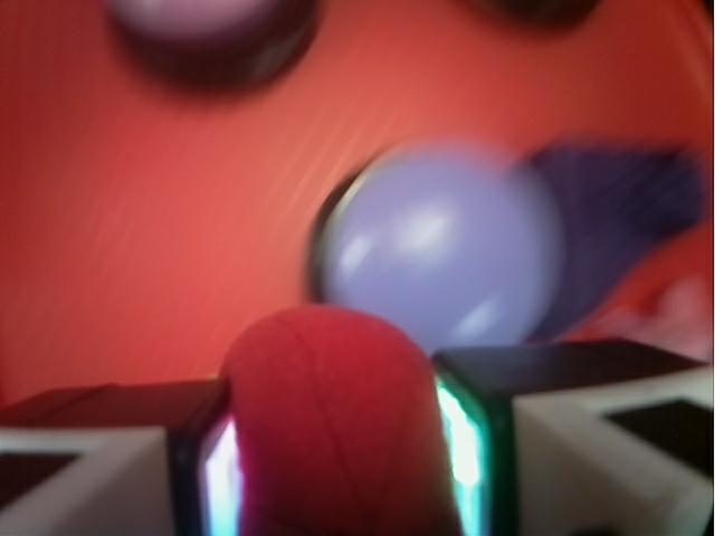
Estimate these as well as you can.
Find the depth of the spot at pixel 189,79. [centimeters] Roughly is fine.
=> 13
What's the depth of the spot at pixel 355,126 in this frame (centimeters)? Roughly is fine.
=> 14
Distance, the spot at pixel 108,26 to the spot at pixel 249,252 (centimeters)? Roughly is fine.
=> 11
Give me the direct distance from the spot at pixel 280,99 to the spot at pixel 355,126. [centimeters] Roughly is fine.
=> 3
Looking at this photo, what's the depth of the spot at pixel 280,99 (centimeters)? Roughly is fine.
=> 14
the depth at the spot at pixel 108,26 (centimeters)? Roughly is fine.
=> 13
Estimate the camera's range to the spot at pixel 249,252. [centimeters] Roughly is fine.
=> 13
